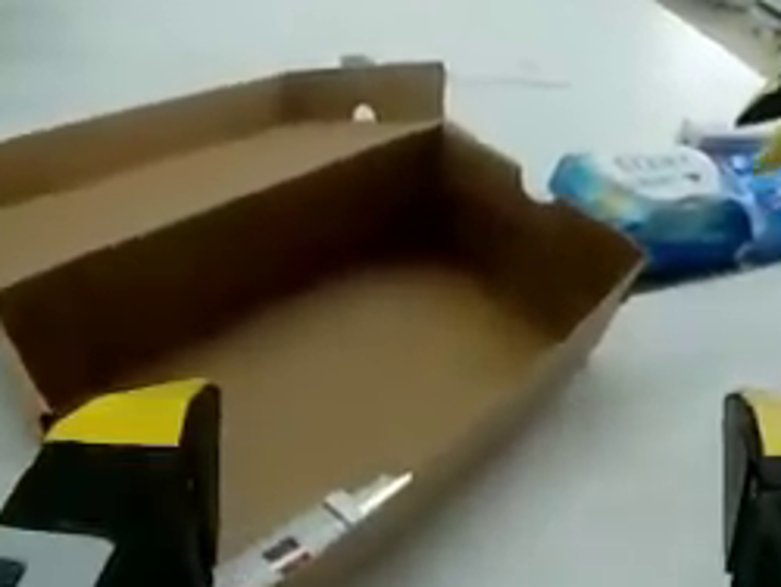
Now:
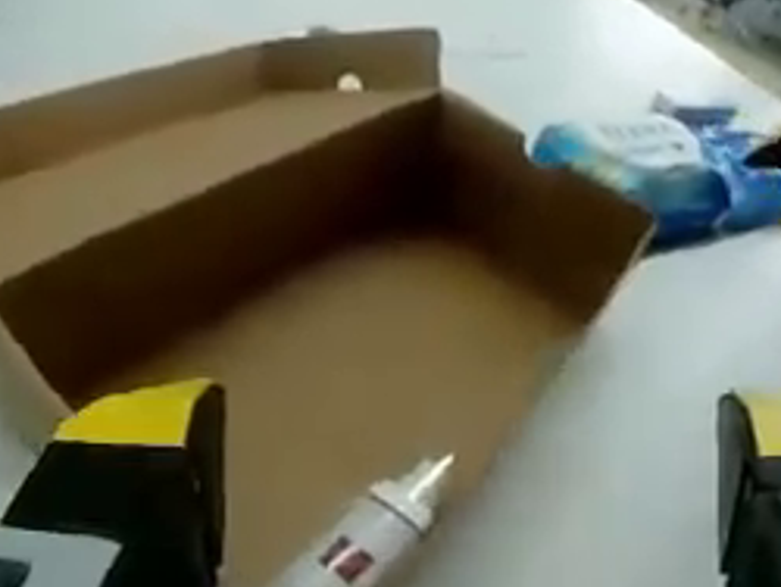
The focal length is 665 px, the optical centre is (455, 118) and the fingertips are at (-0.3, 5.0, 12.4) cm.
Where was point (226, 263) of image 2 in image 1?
[226, 281]
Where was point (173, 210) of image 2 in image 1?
[174, 229]
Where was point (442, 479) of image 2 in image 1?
[400, 492]
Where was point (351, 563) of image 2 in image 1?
[295, 562]
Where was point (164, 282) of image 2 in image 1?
[164, 297]
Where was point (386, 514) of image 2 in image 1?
[335, 521]
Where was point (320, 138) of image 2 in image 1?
[322, 165]
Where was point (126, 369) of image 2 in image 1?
[129, 375]
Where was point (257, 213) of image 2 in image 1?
[262, 234]
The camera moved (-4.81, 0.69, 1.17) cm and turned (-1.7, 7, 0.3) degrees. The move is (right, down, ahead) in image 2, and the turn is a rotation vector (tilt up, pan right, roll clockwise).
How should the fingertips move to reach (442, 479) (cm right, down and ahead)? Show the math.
Same point in image 1: (400, 492)
Lens distortion: large, but it has little effect on this depth
Corrected for the turn = (400, 492) rotated by (1.7, -7, -0.3) degrees = (320, 473)
Shift in x = 320 - 442 = -122 px
Pixels from centre = 320 - 455 = -135 px
Depth = (focal length · move right - pixels from centre · move ahead) / shift = (665 · (-4.81) - (-135) · 1.17) / (-122) = (-3198.65 - (-157.95)) / (-122) = -3040.7 / (-122) = 24.9 cm
Right of the camera ≈ -0.6 cm
Down from the camera ≈ 15.1 cm
Offset = (right, down, depth) - fingertips = (-0.6, 15.1, 24.9) - (-0.3, 5.0, 12.4) = (-0.3, 10.1, 12.5) cm
Would closing now pinch that exact spot? no
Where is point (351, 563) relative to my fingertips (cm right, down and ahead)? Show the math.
Same point in image 1: (295, 562)
Lens distortion: too large to triangulate
Depth by eye ≈ 19.2 cm
Right of the camera ≈ -3.6 cm
Down from the camera ≈ 15.6 cm
Offset = (right, down, depth) - fingertips = (-3.6, 15.6, 19.2) - (-0.3, 5.0, 12.4) = (-3.3, 10.6, 6.8) cm
Would closing now pinch that exact spot? no
